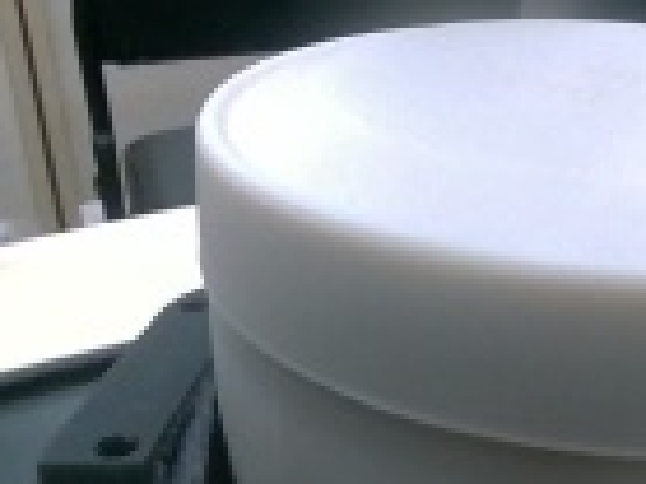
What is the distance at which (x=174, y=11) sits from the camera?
0.952 m

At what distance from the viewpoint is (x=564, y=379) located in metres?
0.052

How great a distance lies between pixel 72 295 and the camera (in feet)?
1.563

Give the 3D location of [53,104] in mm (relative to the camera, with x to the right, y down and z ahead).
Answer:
(-371, -191, 1497)

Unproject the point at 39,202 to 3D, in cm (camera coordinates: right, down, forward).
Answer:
(-40.9, -5.6, 156.5)

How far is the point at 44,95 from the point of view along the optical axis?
1478 millimetres

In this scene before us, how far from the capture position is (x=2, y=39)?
147.2cm

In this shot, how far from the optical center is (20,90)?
1.491m

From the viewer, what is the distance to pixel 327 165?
63 millimetres

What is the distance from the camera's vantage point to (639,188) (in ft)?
0.195

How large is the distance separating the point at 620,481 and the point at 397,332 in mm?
15

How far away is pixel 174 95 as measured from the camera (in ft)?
5.041

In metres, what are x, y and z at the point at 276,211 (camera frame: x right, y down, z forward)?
(-0.002, -0.002, 0.060)
